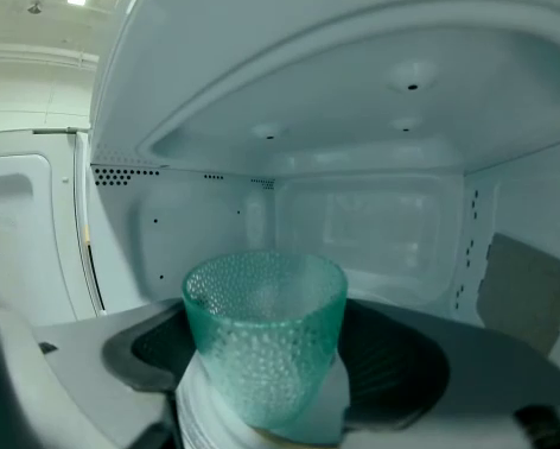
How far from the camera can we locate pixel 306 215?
0.286 m

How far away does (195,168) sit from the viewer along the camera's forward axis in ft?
0.539

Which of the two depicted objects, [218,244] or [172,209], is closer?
[172,209]

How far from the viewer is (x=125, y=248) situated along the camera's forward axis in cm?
12.5

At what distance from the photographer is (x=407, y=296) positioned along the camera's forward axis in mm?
215

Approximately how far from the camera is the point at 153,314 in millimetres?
60

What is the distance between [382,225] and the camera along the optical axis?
233 mm

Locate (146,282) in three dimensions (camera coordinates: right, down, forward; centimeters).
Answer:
(-12.8, 5.8, 14.4)

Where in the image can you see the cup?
(263, 327)

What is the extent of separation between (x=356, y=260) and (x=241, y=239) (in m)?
0.177

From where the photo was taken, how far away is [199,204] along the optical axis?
0.201 meters

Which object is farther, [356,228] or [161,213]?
[356,228]

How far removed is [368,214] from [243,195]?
0.601 feet

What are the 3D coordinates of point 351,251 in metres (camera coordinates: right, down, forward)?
(0.107, 0.040, 0.260)

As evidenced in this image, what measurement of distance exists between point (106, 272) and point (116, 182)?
78mm

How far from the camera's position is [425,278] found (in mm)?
202

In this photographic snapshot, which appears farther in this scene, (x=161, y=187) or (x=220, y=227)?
(x=220, y=227)
